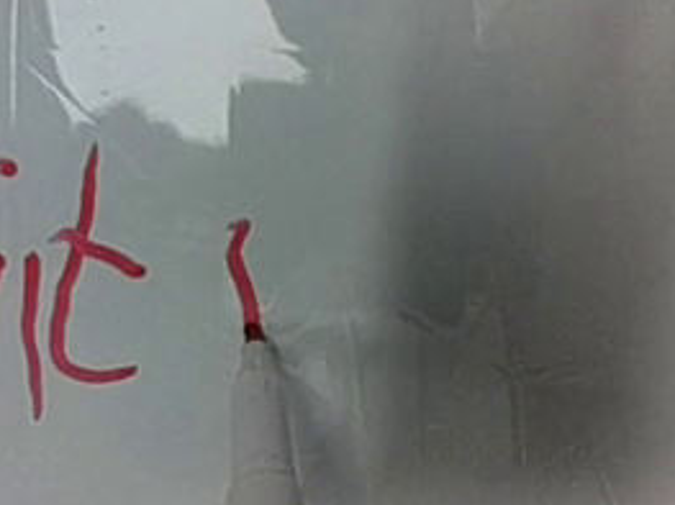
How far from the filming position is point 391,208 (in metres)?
0.138

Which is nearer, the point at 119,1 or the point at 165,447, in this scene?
the point at 119,1

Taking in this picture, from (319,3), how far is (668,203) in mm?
64

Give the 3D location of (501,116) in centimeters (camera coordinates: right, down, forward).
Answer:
(2.5, -2.0, 13.2)

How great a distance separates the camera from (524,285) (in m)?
0.142

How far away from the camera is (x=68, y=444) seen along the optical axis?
15.9 centimetres

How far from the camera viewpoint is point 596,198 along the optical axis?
136mm

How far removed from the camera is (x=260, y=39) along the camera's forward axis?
0.129m

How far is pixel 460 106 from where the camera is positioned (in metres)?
0.132

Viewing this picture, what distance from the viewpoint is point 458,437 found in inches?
6.05

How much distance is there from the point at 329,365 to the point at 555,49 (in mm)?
64

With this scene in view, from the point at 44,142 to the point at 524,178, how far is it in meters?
0.077

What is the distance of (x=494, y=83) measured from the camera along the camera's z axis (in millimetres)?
130

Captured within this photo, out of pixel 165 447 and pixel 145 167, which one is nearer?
pixel 145 167

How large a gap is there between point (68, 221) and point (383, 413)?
6.3cm

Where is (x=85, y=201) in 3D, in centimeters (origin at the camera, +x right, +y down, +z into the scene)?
(-4.1, -0.8, 14.1)

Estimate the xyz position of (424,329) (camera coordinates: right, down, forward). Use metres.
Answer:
(0.014, 0.013, 0.146)

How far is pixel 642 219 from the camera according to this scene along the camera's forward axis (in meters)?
0.137

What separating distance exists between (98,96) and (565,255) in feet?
0.258

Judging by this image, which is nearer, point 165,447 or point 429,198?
point 429,198

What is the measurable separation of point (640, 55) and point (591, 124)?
13mm
